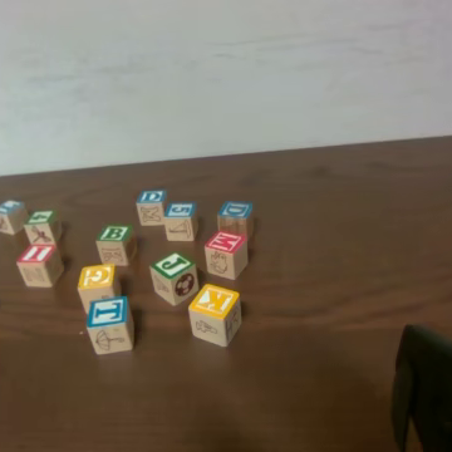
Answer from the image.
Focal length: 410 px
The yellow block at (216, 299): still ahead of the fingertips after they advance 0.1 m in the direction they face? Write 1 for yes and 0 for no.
1
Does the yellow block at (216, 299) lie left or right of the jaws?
right
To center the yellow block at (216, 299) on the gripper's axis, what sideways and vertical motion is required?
right 0.028 m, down 0.108 m
